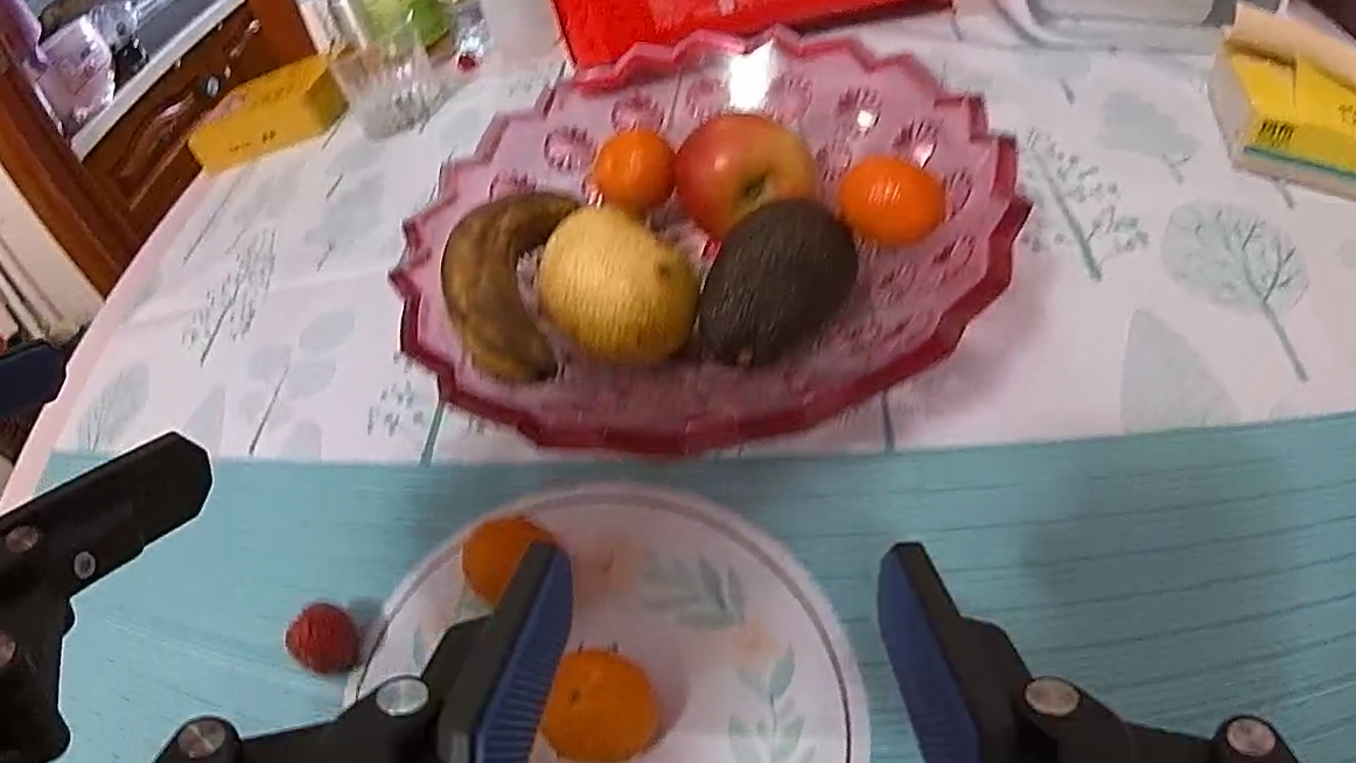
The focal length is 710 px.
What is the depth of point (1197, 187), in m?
0.338
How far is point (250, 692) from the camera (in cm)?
24.6
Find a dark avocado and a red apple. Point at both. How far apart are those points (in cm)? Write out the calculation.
Dark avocado: at (782, 271), depth ≈ 27.5 cm
Red apple: at (736, 160), depth ≈ 31.7 cm
Offset in the image plane ≈ 6.0 cm
Depth offset = 31.7 - 27.5 = 4.2 cm
Straight-line distance = sqrt(offset in the image plane^2 + depth offset^2) = sqrt(6.0^2 + 4.2^2) = 7.3 cm
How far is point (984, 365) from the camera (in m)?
0.292
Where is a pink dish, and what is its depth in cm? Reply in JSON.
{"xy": [853, 103], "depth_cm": 35.1}
